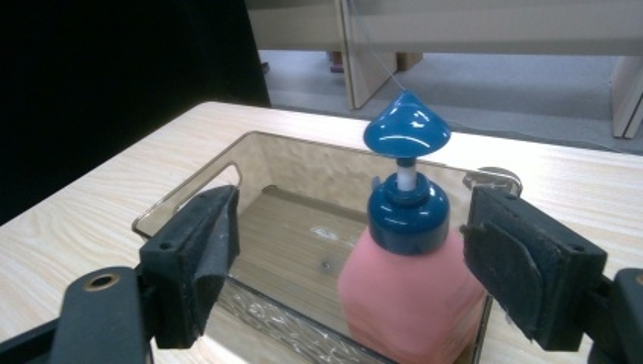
Length of the straight line joining the point at x=331, y=228 and the point at x=496, y=131 in meters? Tell me briefly.
About 1.527 m.
Does the point at x=222, y=61 sit beyond the 2.5 m mark from the camera? Yes or no?
No
How far away from the viewer does the pink pump bottle sit in meters? Tell me briefly.
Roughly 0.150 m from the viewpoint.
